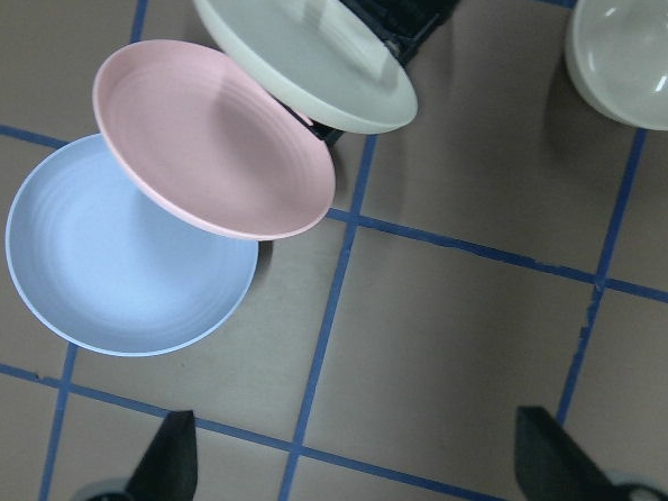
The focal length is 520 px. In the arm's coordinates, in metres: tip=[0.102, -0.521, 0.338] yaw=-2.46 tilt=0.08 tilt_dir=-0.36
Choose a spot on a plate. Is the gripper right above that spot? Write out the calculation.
Plate: at (118, 275)
Going straight down, the gripper lands at: (342, 277)
Gap right in the image ~ -0.197 m
Gap up in the image ~ 0.012 m
Image right, in the arm's axes = (cos(yaw), sin(yaw)) = (cos(-2.46), sin(-2.46)) = (-0.777, -0.630)
Image up, in the arm's axes = (-sin(yaw), cos(yaw)) = (0.630, -0.777)
Move = gap right * image right + gap up * image up = -0.197 * (-0.777, -0.630) + 0.012 * (0.630, -0.777) = (0.161, 0.115) m
Target = tip + move = (0.102, -0.521) + (0.161, 0.115) = (0.263, -0.406) m
Distance to move = sqrt(0.161**2 + 0.115**2) = 0.198 m
Lined up (within 0.02 m)? 0.198 >= 0.02, so no
